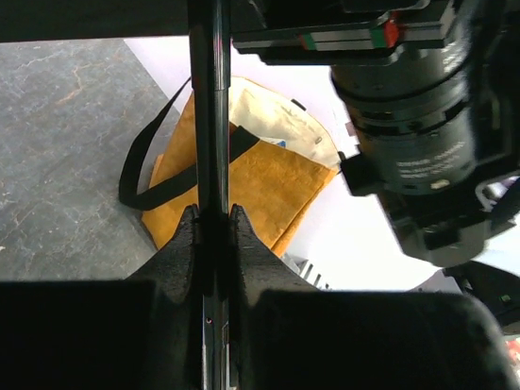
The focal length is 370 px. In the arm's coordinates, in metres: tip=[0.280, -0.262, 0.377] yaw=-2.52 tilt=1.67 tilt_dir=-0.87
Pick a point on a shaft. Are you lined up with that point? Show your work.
Shaft: at (208, 82)
Where the gripper would land if lowered vertically: (218, 217)
Error right in the picture: about -0.042 m
Error up in the picture: about -0.008 m, ignoring height (the point only appears above the landing spot because of the viewpoint)
Picture right, in the arm's axes = (cos(yaw), sin(yaw)) = (cos(-2.52), sin(-2.52)) = (-0.813, -0.582)
Picture up, in the arm's axes = (-sin(yaw), cos(yaw)) = (0.582, -0.813)
Move = error right * picture right + error up * picture up = -0.042 * (-0.813, -0.582) + (-0.008) * (0.582, -0.813) = (0.029, 0.031) m
Goal = tip + move = (0.280, -0.262) + (0.029, 0.031) = (0.309, -0.231) m
Length of the move = sqrt(0.029^2 + 0.031^2) = 0.042 m
Lined up (within 0.02 m)? 0.042 >= 0.02, so no
